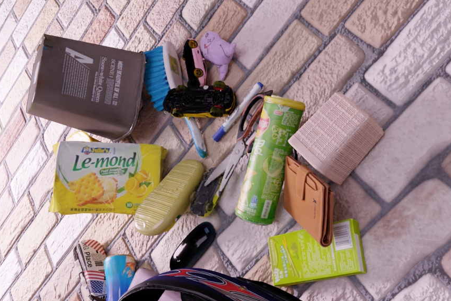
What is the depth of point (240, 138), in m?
0.90
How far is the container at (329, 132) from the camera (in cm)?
76.9
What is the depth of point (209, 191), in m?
0.94
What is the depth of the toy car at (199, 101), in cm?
99.0
